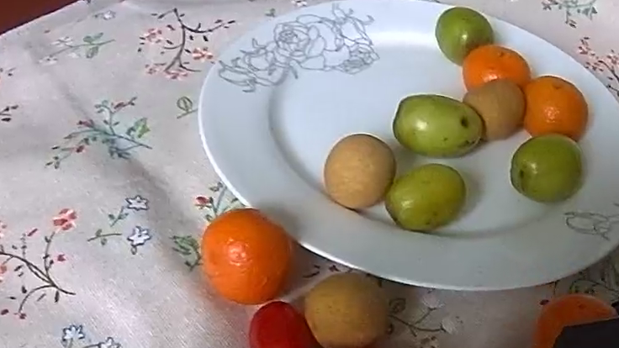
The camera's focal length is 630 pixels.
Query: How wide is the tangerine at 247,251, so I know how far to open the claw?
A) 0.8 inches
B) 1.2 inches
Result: B)
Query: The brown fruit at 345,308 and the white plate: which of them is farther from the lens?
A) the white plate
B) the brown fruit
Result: A)
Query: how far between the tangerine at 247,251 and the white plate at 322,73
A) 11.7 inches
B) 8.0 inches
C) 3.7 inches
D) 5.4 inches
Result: D)
